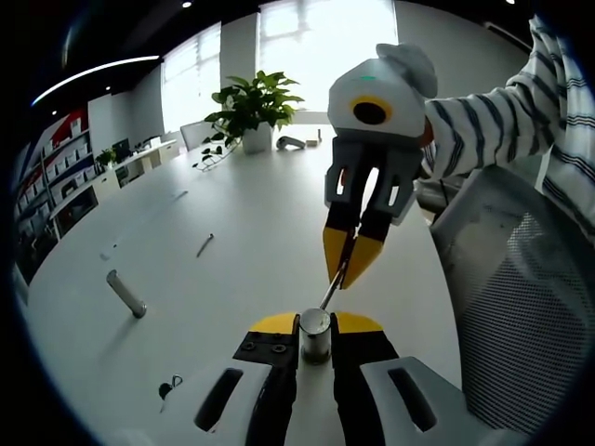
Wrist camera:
Measure the straight-line distance from the spot at pixel (384,234) to the spot at pixel (398,148). (Unit: centimetres)
Answer:
7.4 cm or so.
Measure the straight-line distance from the spot at pixel (289,237) to the spot at pixel (330,197). (Unit: centimetres)
Answer:
13.9 cm or so.
Measure the straight-line distance from the spot at pixel (172,107) to the spot at pixel (301,165). (Unit: centimetres)
Answer:
384.3 cm or so.
Nearer to camera: the spot at pixel (289,237), or the spot at pixel (172,107)?
Answer:
That would be the spot at pixel (289,237).
Taking the spot at pixel (330,197) as the reference, how far behind it is the spot at pixel (301,165) in depth? (Unit: centimetres)
Answer:
I'd say 40.8 cm.
Please report the distance between the lens and the spot at pixel (384,234). (Unit: centimetres)
Answer:
It's 14.3 cm away.
